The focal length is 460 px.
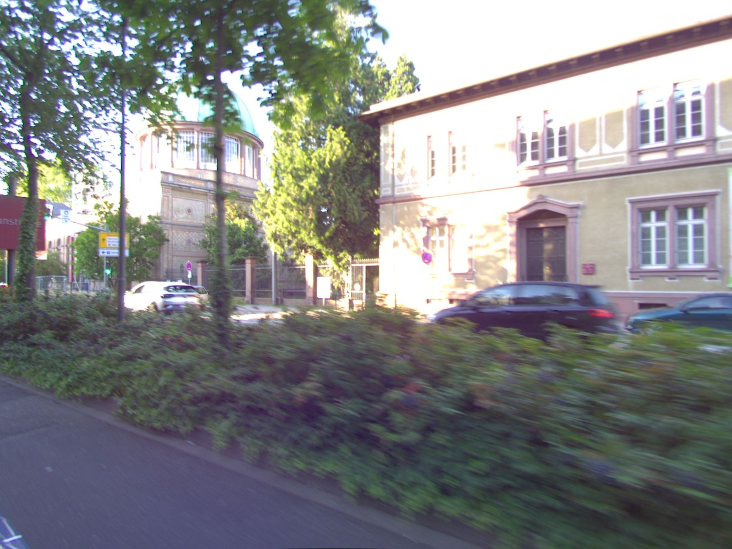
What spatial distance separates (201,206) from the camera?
132ft

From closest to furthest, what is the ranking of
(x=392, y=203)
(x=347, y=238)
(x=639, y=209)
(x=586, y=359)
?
(x=586, y=359)
(x=639, y=209)
(x=392, y=203)
(x=347, y=238)

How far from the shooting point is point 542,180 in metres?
19.7

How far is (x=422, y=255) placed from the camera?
20.2 metres

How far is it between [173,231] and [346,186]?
20.4m

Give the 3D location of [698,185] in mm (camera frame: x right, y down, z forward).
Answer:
(11767, -3097, 17004)

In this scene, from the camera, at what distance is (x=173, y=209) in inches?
1497

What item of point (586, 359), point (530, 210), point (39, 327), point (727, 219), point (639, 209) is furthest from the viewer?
point (530, 210)

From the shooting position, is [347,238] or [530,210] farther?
[347,238]

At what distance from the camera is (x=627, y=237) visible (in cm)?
1814

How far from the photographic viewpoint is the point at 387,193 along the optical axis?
23989 mm

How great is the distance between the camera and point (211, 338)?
7637mm

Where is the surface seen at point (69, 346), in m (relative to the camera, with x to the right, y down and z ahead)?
(-4.76, 1.12, 7.02)

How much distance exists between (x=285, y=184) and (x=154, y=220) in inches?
800

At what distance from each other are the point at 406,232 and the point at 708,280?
478 inches

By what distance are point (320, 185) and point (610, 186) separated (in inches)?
498

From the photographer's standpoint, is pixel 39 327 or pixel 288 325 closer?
pixel 288 325

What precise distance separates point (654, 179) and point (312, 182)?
1365cm

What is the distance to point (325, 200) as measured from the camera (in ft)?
73.1

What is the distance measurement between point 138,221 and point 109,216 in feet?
7.54

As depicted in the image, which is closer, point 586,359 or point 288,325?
point 288,325

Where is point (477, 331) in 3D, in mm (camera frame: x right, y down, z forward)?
(1185, 590, 4966)

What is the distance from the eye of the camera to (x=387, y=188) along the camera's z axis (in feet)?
78.9
